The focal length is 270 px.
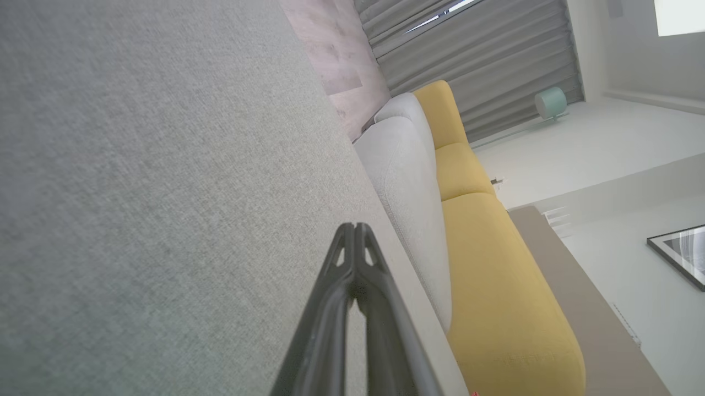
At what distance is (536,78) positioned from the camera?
3031 millimetres

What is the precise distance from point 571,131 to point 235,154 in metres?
3.217

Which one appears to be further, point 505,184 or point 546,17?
point 546,17

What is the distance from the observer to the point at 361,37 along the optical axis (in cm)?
285.4

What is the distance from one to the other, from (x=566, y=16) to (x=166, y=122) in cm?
405.3

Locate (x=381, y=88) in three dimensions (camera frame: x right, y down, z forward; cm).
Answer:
(32.3, -137.2, 301.0)

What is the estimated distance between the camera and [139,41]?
0.141m

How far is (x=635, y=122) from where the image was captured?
6.853ft

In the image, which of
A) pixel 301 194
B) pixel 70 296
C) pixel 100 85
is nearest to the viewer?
pixel 70 296

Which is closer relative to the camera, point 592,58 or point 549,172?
point 549,172

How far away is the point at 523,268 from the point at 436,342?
0.722 metres

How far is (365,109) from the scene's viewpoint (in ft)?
6.840

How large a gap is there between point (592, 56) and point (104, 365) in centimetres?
416.4

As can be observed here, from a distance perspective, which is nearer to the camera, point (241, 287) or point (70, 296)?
point (70, 296)

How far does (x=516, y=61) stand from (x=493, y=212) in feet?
8.543

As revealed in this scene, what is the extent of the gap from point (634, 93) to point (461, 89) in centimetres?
165.3

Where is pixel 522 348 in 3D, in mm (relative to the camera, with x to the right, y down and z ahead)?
(481, 392, 741)

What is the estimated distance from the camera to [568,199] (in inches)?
67.97

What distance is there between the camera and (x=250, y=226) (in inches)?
6.63

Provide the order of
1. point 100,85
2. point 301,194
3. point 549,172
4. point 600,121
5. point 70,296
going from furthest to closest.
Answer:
point 600,121, point 549,172, point 301,194, point 100,85, point 70,296

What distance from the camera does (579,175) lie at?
71.86 inches

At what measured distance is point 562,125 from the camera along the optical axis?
270.9cm

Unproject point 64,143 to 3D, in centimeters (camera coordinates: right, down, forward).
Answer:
(-11.4, -2.7, 10.1)
